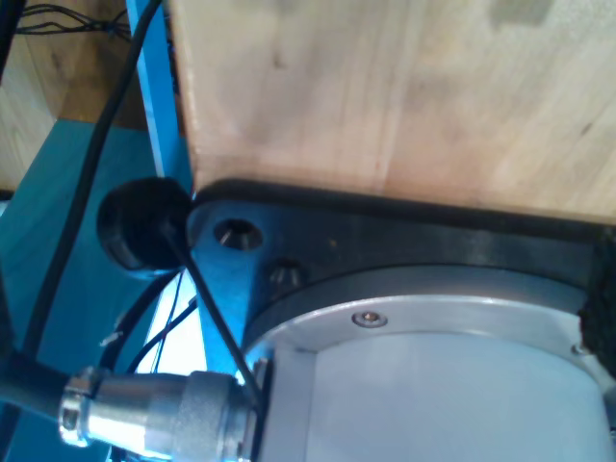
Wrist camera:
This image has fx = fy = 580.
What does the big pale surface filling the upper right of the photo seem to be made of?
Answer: Light-coloured wood
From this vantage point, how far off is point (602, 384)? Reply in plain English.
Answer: Its depth is about 5.6 inches.
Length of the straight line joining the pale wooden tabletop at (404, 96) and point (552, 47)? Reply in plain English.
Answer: 0.9 inches
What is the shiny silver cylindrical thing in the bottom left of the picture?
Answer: A metal cable connector
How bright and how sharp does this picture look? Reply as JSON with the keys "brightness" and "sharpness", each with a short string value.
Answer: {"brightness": "well lit", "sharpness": "slightly soft"}
